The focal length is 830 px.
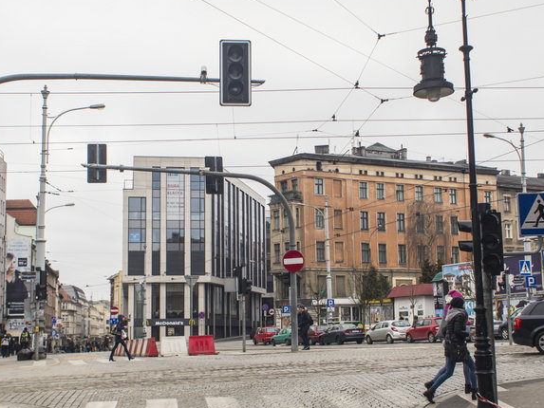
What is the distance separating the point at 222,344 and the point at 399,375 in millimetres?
51132

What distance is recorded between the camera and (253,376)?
58.4ft

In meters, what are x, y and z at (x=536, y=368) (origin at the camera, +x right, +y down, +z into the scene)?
(5.56, 3.46, 17.56)

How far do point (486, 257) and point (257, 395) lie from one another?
5.16 meters

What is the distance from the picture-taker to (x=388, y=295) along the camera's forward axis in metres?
75.3

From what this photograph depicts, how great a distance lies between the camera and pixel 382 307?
250ft

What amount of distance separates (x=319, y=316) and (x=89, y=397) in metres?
60.0

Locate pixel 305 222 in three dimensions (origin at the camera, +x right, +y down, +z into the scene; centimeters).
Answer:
(321, 179, 8007)

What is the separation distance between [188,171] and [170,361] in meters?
6.07

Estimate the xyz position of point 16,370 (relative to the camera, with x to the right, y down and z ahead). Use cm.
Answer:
(-741, 484, 2367)

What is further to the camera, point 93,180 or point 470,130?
point 93,180

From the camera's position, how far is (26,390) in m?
16.5

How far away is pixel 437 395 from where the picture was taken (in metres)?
13.8

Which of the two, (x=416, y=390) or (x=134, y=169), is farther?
(x=134, y=169)

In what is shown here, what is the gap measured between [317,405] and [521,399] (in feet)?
9.99

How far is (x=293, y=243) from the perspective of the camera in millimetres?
29051

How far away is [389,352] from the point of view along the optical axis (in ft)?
85.0

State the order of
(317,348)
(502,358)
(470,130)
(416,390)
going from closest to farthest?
(470,130), (416,390), (502,358), (317,348)

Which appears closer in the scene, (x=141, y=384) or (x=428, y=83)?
(x=428, y=83)

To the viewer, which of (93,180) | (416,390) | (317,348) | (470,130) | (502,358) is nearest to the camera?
(470,130)

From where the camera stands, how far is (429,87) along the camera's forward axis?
38.2 feet

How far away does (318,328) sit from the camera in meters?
52.2

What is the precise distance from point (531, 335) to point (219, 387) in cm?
1044
